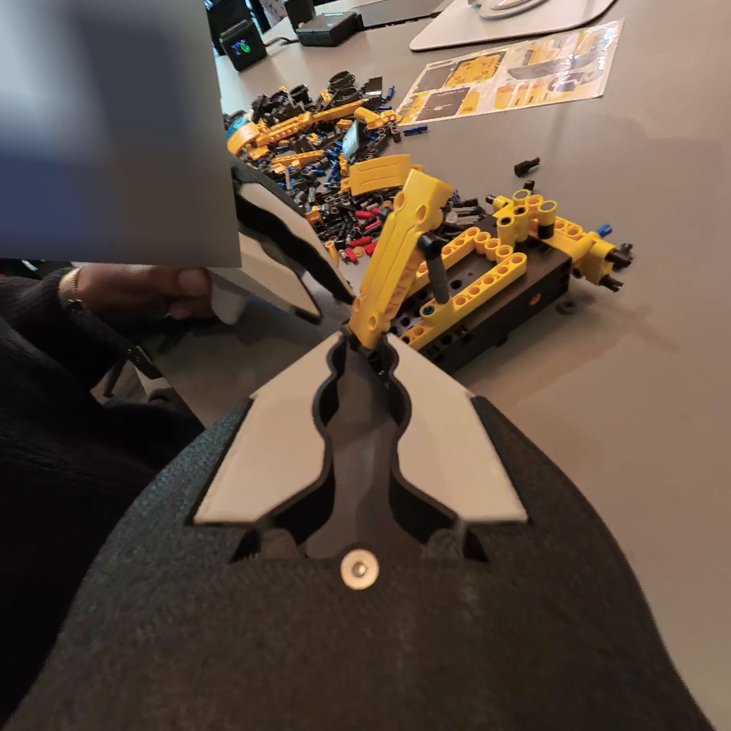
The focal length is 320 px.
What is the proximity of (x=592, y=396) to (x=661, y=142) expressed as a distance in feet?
0.624

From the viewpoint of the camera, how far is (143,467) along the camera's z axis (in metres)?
0.199

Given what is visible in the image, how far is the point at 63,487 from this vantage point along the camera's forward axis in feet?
0.525

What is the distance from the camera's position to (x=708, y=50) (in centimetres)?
23.4

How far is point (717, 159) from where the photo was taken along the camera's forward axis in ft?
0.606

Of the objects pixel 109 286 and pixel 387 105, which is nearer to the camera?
pixel 109 286

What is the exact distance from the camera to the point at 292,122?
1.299ft

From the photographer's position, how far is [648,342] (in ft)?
0.485

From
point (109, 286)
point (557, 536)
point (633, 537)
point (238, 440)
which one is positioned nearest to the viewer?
point (557, 536)

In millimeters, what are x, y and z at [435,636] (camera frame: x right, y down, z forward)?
(10, 38, 45)

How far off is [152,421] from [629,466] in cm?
29.5

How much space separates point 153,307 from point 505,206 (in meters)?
0.238

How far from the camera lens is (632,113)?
8.97 inches

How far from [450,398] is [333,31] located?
70.4 centimetres

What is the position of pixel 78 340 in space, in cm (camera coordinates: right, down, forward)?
(-21.6, -1.9, 24.4)

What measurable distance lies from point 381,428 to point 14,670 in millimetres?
182

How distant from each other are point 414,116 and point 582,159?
18.9 cm

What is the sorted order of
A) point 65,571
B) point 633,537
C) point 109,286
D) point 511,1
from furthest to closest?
point 511,1
point 109,286
point 65,571
point 633,537

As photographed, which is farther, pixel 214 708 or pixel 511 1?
pixel 511 1

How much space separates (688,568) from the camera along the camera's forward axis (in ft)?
0.352

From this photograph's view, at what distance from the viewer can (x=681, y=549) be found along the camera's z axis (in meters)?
0.110

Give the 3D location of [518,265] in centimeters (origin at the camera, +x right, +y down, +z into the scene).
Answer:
(6.9, -4.5, 14.5)

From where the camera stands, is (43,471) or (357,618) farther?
(43,471)
